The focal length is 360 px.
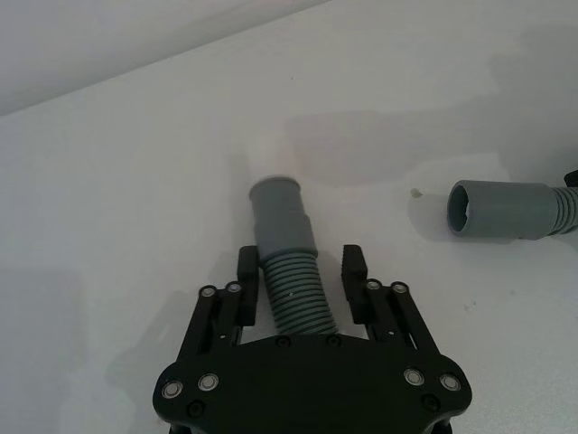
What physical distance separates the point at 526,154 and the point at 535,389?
116mm

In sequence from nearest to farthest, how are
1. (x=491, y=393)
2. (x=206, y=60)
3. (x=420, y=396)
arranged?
(x=420, y=396)
(x=491, y=393)
(x=206, y=60)

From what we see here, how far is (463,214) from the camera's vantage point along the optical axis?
0.534 feet

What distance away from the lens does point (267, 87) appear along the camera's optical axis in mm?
223

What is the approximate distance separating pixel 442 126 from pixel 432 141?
13mm

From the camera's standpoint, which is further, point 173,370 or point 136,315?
point 136,315

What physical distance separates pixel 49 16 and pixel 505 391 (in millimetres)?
313

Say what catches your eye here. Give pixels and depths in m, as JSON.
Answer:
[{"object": "stepped cuff", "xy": [282, 222], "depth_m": 0.161}]

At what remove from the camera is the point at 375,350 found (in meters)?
0.10

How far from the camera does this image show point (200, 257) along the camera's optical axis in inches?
6.84

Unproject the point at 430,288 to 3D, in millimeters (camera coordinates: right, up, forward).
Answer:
(62, -35, 159)

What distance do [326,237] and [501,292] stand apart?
81mm

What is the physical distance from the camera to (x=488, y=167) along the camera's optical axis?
185 millimetres

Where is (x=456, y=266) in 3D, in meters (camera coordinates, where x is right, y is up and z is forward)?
(0.076, -0.025, 0.163)

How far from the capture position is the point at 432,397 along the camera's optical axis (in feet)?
0.31

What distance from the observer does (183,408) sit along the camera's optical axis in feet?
0.29

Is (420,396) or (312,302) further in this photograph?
(312,302)

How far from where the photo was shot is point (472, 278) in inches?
6.29
